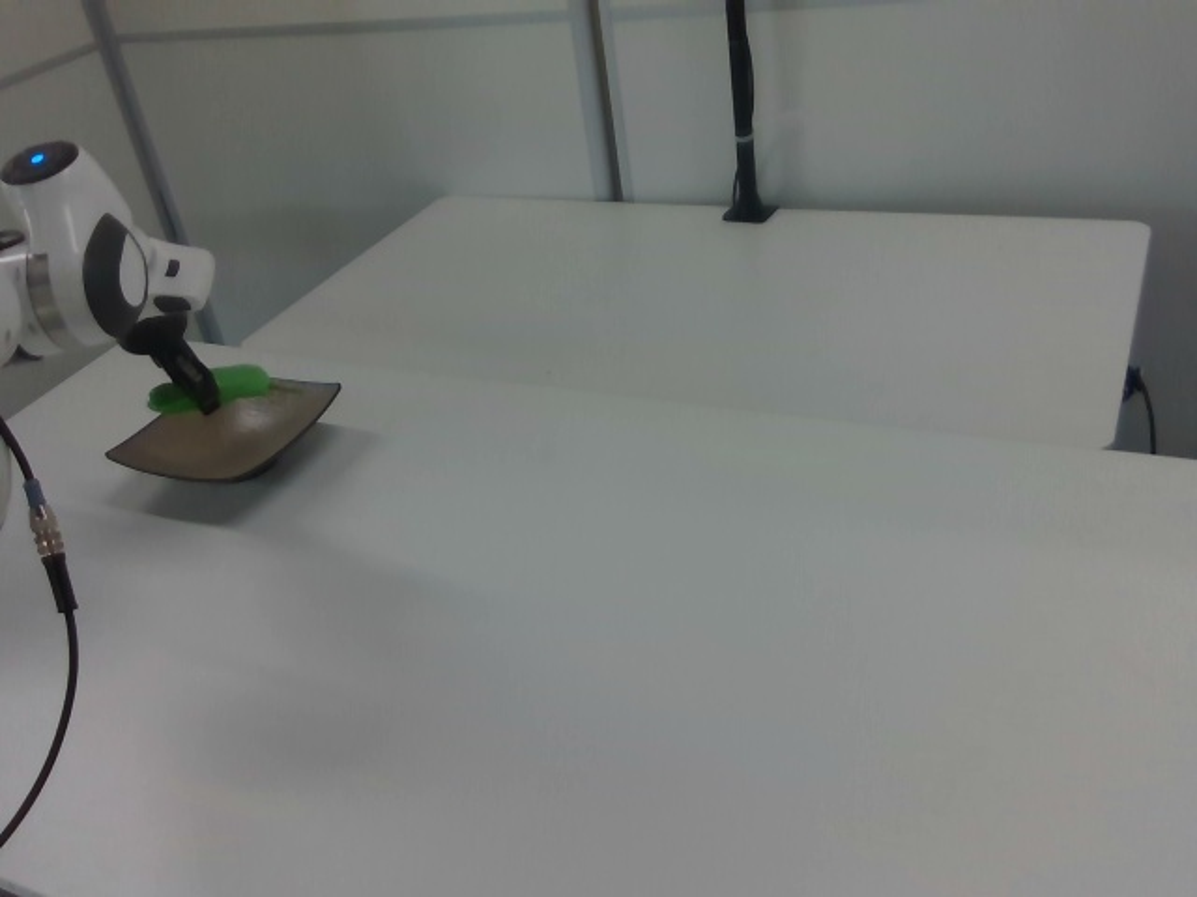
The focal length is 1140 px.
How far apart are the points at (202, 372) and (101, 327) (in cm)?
20.4
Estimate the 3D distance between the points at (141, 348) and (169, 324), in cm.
3.9
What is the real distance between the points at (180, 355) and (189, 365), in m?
0.014
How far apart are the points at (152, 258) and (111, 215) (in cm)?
8.0
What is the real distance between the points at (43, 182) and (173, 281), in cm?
15.7
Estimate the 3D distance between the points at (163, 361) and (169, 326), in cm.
5.9
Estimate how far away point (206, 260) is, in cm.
112.2
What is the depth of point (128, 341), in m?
1.144
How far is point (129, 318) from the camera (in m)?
1.002
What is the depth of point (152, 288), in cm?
109.0
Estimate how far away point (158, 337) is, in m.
1.149
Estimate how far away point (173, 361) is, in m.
1.178
